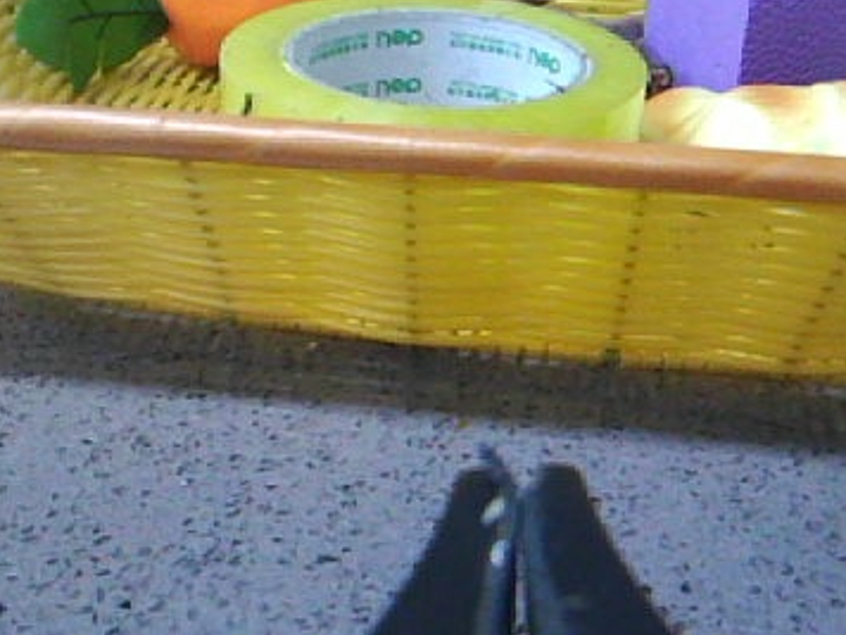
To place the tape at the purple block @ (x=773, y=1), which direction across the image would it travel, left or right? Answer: Right
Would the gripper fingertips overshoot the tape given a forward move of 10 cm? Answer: Nope
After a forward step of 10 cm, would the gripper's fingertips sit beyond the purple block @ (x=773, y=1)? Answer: Nope
